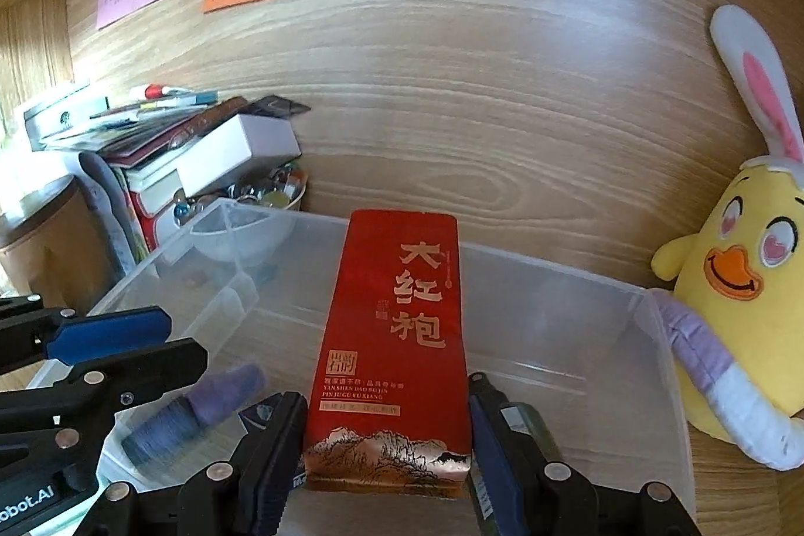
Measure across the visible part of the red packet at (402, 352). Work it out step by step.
True size ≈ 5.3 cm
Opposite edges: (321, 348), (464, 356)
Size in pixels = √((464 - 321)² + (356 - 348)²) = 143 px
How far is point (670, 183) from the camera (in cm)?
19.2
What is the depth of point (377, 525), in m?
0.143
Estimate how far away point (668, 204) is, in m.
0.202
